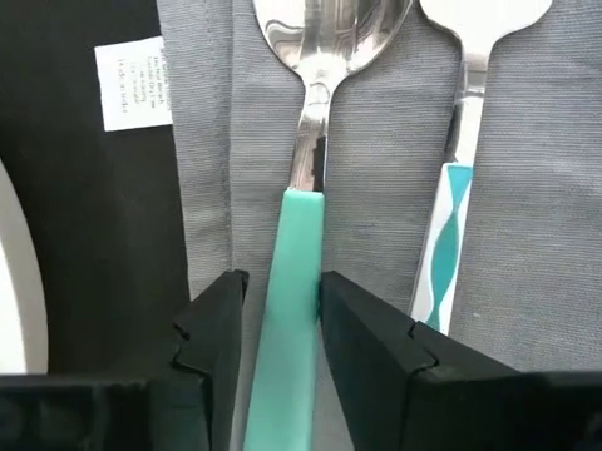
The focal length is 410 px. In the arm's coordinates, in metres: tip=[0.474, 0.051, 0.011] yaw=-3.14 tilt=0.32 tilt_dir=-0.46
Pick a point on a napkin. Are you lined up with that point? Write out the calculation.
Napkin: at (554, 306)
Going straight down, the gripper lands at: (288, 295)
Error right in the image ≈ 0.068 m
Error up in the image ≈ -0.002 m
Image right, in the arm's axes = (cos(yaw), sin(yaw)) = (cos(-3.14), sin(-3.14)) = (-1.000, -0.002)
Image up, in the arm's axes = (-sin(yaw), cos(yaw)) = (0.002, -1.000)
Move = error right × image right + error up × image up = 0.068 × (-1.000, -0.002) + (-0.002) × (0.002, -1.000) = (-0.068, 0.002) m
Goal = tip + move = (0.474, 0.051) + (-0.068, 0.002) = (0.406, 0.053) m
Distance to move = √((-0.068)² + 0.002²) = 0.068 m
Lined up (within 0.02 m)? 0.068 ≥ 0.02, so no
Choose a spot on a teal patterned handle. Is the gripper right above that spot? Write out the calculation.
Teal patterned handle: at (434, 290)
Going straight down, the gripper lands at: (288, 295)
Error right in the image ≈ 0.037 m
Error up in the image ≈ 0.003 m
Image right, in the arm's axes = (cos(yaw), sin(yaw)) = (cos(-3.14), sin(-3.14)) = (-1.000, -0.002)
Image up, in the arm's axes = (-sin(yaw), cos(yaw)) = (0.002, -1.000)
Move = error right × image right + error up × image up = 0.037 × (-1.000, -0.002) + 0.003 × (0.002, -1.000) = (-0.037, -0.003) m
Goal = tip + move = (0.474, 0.051) + (-0.037, -0.003) = (0.437, 0.048) m
Distance to move = √((-0.037)² + (-0.003)²) = 0.037 m
Lined up (within 0.02 m)? 0.037 ≥ 0.02, so no
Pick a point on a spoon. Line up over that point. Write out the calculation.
Spoon: at (479, 20)
Going straight down, the gripper lands at: (288, 295)
Error right in the image ≈ 0.041 m
Error up in the image ≈ 0.067 m
Image right, in the arm's axes = (cos(yaw), sin(yaw)) = (cos(-3.14), sin(-3.14)) = (-1.000, -0.002)
Image up, in the arm's axes = (-sin(yaw), cos(yaw)) = (0.002, -1.000)
Move = error right × image right + error up × image up = 0.041 × (-1.000, -0.002) + 0.067 × (0.002, -1.000) = (-0.041, -0.067) m
Goal = tip + move = (0.474, 0.051) + (-0.041, -0.067) = (0.433, -0.016) m
Distance to move = √((-0.041)² + (-0.067)²) = 0.079 m
Lined up already (within 0.02 m)? 0.079 ≥ 0.02, so no
